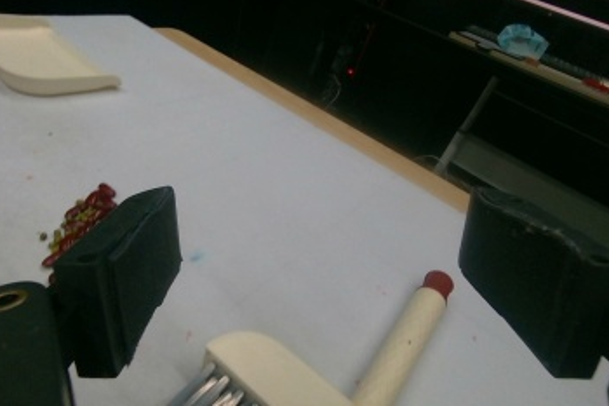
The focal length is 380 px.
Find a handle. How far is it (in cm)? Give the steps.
Pixel: (381, 384)
Opposite edges: (389, 333), (420, 351)
Span in pixels = sqrt((420 - 389)**2 + (351 - 333)**2) = 36 px
Actual span ~ 2.2 cm
Distance = focal length * actual span / span in pixels = 380 * 2.2 / 36 = 23.2 cm
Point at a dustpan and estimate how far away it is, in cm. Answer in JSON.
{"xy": [9, 44], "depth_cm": 42.6}
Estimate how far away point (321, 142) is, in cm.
45.6
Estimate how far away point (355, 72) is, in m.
1.963
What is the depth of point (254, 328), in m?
0.229
